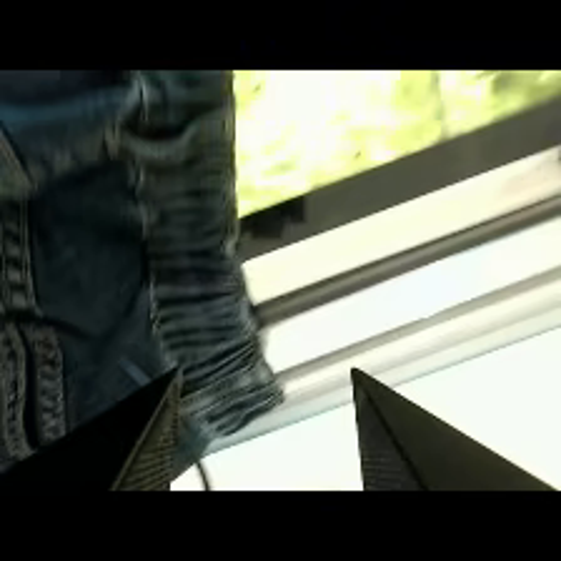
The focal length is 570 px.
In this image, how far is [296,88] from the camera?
21.8 cm

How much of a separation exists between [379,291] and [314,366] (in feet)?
0.161

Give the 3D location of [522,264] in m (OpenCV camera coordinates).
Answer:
(0.136, -0.023, 0.281)

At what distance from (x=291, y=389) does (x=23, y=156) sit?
164 millimetres

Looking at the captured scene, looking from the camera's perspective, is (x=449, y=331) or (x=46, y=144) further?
(x=449, y=331)

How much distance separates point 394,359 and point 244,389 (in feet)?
0.309

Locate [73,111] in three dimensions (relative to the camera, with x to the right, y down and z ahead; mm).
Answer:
(-58, -68, 196)

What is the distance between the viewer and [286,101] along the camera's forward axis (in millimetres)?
220

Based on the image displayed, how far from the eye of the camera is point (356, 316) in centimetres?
28.0

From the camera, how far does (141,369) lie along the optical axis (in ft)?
0.787

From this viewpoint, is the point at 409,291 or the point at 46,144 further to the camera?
the point at 409,291

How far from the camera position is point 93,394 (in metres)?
0.250

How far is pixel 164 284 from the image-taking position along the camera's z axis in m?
0.233

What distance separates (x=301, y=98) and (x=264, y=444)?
0.170 m

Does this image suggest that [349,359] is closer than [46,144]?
No

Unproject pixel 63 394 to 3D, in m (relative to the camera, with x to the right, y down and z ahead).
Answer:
(-0.080, 0.037, 0.254)

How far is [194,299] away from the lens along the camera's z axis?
0.763ft

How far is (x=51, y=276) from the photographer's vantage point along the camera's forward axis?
23.6cm

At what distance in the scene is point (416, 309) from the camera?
283 mm

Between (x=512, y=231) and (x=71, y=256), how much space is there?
20.2 centimetres

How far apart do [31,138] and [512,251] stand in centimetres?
22.0
